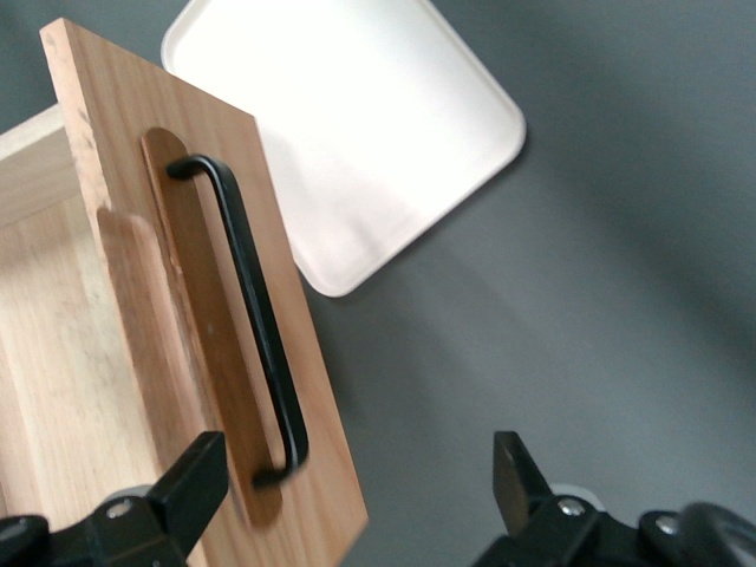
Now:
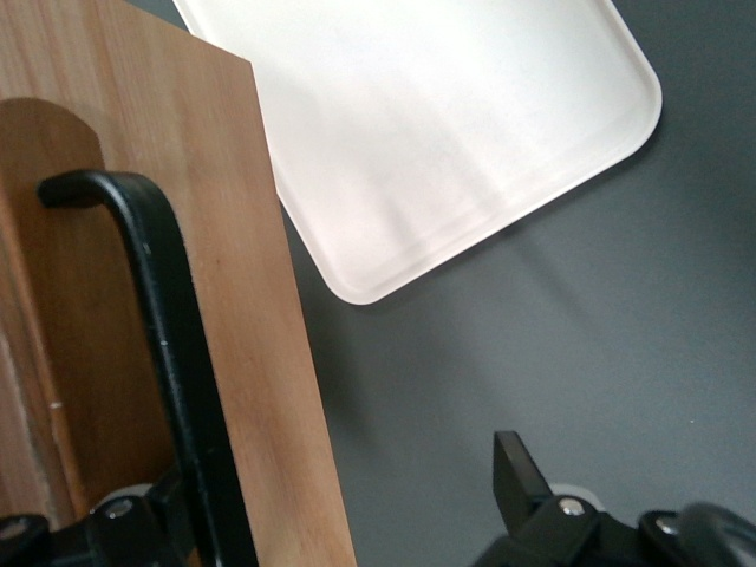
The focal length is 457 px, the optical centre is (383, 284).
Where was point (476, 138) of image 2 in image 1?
[408, 162]
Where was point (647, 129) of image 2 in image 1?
[520, 142]
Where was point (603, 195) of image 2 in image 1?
[499, 190]
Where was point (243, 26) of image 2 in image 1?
[234, 104]
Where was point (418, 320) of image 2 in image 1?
[384, 303]
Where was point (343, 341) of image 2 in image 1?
[328, 330]
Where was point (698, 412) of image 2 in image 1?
[591, 335]
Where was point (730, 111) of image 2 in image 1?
[567, 125]
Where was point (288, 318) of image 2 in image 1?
[287, 268]
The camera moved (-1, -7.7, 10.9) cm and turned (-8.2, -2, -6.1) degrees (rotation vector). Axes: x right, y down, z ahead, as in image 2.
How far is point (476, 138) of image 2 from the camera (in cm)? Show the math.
Match in image 1: (408, 162)
Lens distortion: small
Without the rotation = (408, 162) rotated by (8.2, 2, 6.1) degrees = (443, 93)
Shift in y = 93 − 138 = -45 px
Pixels from centre = 93 − 284 = -191 px
Depth = (focal length × move down − pixels from centre × move ahead) ÷ shift = (457 × (-7.7) − (-191) × 10.9) ÷ (-45) = (-3518.9 − (-2081.9)) ÷ (-45) = -1437 ÷ (-45) = 31.9 cm
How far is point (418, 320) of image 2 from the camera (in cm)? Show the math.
Match in image 1: (384, 303)
Lens distortion: small
Without the rotation = (384, 303) rotated by (8.2, 2, 6.1) degrees = (401, 238)
Shift in y = 238 − 320 = -82 px
Pixels from centre = 238 − 284 = -46 px
Depth = (focal length × move down − pixels from centre × move ahead) ÷ shift = (457 × (-7.7) − (-46) × 10.9) ÷ (-82) = (-3518.9 − (-501.4)) ÷ (-82) = -3017.5 ÷ (-82) = 36.8 cm
